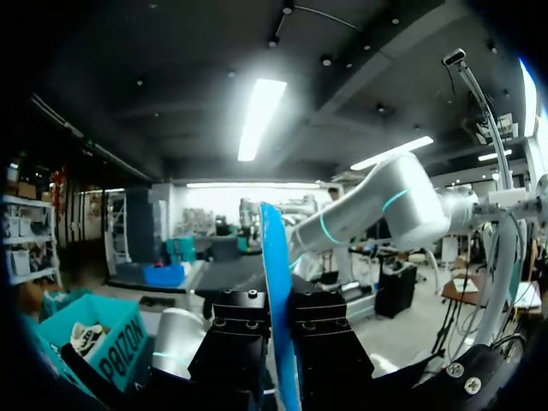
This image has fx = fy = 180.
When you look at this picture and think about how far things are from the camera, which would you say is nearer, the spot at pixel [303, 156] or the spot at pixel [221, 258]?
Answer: The spot at pixel [221, 258]
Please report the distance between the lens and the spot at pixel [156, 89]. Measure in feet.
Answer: ~5.1 ft
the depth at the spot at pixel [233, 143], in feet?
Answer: ~11.8 ft
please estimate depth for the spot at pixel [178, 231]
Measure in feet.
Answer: ~15.1 ft
